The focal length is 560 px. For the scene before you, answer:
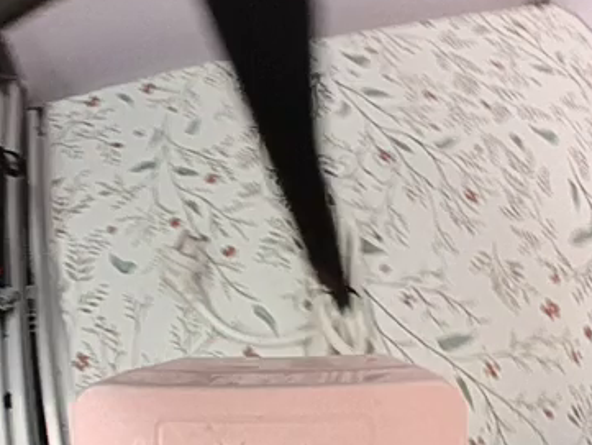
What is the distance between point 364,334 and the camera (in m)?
0.418

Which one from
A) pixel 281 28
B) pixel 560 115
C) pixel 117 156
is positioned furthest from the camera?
pixel 560 115

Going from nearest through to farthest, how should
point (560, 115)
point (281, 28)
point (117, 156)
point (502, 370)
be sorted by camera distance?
point (281, 28)
point (502, 370)
point (117, 156)
point (560, 115)

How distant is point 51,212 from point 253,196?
18.7 cm

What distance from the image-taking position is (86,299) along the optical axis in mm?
429

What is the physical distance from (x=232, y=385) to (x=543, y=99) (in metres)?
0.607

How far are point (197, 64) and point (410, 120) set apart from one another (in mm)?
244

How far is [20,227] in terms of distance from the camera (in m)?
0.464

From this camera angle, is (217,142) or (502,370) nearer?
(502,370)

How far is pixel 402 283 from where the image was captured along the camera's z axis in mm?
445

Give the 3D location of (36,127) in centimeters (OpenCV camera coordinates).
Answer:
(-27.7, -10.1, 54.9)

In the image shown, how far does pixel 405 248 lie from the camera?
465 mm

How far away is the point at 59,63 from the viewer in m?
0.599

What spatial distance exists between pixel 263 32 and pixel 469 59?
61.0cm

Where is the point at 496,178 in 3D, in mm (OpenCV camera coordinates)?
(192, -42, 513)

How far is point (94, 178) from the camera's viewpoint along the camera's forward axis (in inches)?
19.93

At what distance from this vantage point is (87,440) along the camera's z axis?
0.075 meters

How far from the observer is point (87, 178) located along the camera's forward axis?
50.6cm

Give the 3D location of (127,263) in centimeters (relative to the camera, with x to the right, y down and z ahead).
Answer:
(-14.0, 3.5, 45.1)

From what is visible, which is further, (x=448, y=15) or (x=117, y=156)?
(x=448, y=15)

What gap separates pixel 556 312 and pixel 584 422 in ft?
0.316

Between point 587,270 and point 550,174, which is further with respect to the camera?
point 550,174

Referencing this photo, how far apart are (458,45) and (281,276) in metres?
0.383
